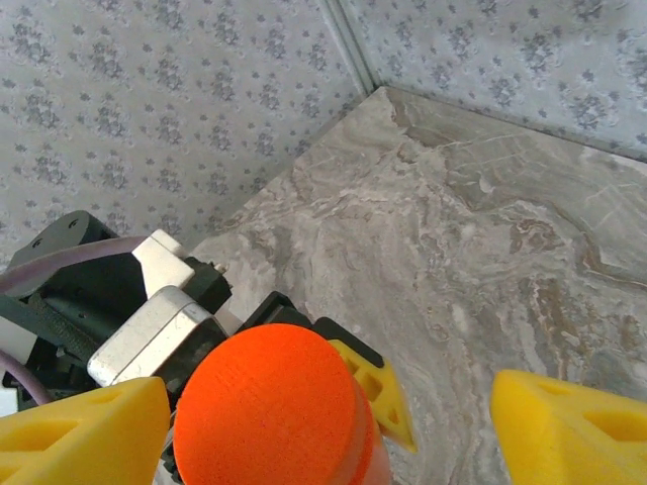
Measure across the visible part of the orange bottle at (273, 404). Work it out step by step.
Actual size ≈ 5.0 cm
Edge pixels: (178, 404), (368, 404)
Apparent size = 368 − 178 = 190 px
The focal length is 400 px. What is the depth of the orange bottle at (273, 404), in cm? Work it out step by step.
Distance = focal length × actual size ÷ apparent size = 400 × 5.0 ÷ 190 = 10.5 cm
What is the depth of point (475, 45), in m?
0.508
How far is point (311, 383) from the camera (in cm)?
10.0
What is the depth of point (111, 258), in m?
0.208
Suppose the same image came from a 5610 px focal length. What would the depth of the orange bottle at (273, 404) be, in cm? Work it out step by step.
Distance = focal length × actual size ÷ apparent size = 5610 × 5.0 ÷ 190 = 147.6 cm
